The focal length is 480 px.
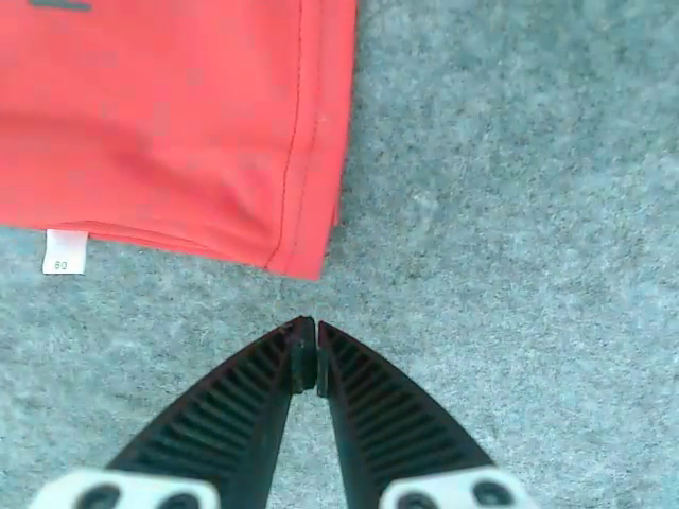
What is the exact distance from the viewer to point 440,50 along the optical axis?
152 millimetres

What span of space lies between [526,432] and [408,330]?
0.079 m

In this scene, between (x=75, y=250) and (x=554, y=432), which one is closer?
(x=75, y=250)

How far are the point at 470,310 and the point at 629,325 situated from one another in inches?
2.55

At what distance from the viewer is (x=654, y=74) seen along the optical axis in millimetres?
154

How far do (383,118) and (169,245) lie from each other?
0.091 metres

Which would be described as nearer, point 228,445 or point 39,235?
point 228,445

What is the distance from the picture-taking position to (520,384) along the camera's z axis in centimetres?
20.9

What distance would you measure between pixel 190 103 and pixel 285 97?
3.2 cm

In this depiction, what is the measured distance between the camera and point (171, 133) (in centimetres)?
16.2

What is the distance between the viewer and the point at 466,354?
20.3cm

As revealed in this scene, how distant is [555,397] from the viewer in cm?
21.2

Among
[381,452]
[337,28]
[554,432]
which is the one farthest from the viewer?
[554,432]

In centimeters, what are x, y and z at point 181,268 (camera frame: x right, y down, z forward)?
(-6.6, 0.5, 18.8)

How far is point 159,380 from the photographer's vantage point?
8.33 inches

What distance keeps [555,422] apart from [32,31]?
254mm

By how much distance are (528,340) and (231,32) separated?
16.1cm

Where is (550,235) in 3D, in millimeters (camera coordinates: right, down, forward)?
(75, -7, 179)

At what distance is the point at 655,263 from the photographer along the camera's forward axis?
0.182 m

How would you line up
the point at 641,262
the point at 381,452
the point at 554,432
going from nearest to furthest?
the point at 381,452 < the point at 641,262 < the point at 554,432

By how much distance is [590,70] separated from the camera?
154 millimetres

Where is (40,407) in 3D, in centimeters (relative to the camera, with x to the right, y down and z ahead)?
(-14.2, 7.0, 22.0)

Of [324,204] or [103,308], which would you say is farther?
[103,308]
